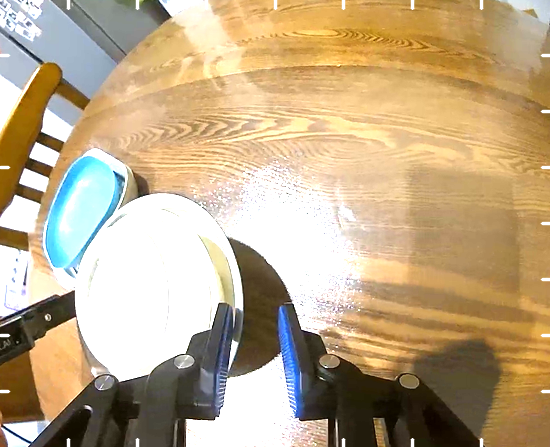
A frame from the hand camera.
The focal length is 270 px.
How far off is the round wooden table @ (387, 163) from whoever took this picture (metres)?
Close to 0.184 m.
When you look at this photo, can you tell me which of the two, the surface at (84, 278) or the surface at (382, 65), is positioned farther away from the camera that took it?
The surface at (382, 65) lies farther out.
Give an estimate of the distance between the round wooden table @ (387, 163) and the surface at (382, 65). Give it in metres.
That's roughly 0.121 m.
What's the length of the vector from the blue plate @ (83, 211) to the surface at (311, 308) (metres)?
My estimate is 0.270 m.
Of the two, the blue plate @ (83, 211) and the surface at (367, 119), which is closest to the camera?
Going with the surface at (367, 119).
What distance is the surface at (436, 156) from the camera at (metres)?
About 0.174 m from the camera.
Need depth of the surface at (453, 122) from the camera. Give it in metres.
Depth: 0.178 m.
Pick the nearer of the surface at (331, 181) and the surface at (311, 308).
The surface at (311, 308) is closest.
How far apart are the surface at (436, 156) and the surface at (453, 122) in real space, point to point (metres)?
I get 0.044 m.
